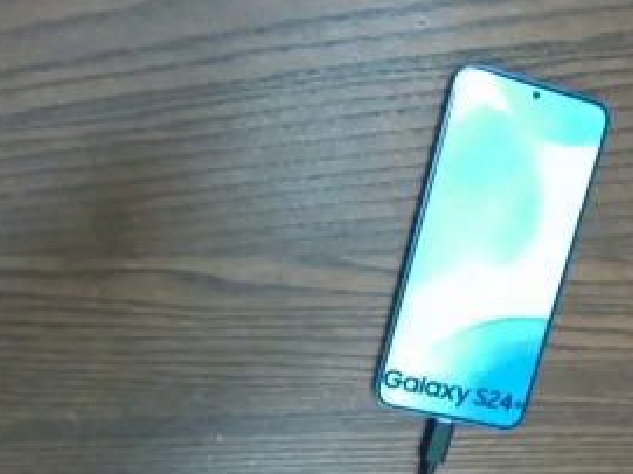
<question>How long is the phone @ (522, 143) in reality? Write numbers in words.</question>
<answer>Sixteen centimetres.</answer>
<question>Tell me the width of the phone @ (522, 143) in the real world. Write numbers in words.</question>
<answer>Seven centimetres.</answer>
